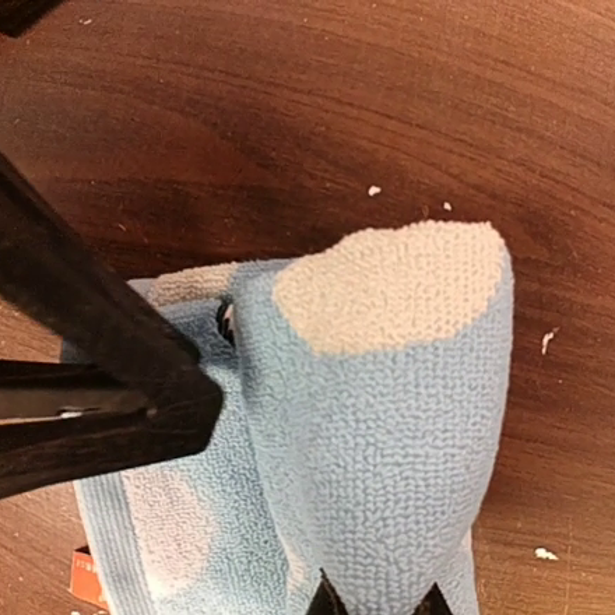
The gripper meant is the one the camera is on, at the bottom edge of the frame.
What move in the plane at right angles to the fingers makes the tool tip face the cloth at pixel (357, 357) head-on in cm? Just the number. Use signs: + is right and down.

-0.4, -4.9

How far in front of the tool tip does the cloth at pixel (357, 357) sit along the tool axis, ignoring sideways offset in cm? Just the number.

1.2

